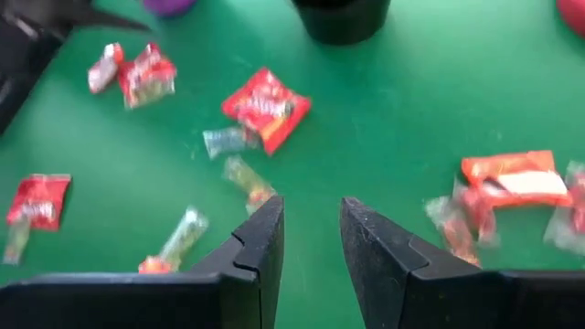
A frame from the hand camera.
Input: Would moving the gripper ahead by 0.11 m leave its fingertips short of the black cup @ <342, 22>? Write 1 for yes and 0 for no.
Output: 1
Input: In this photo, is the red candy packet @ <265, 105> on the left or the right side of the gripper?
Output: left
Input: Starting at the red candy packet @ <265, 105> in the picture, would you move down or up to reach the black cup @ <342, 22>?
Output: up
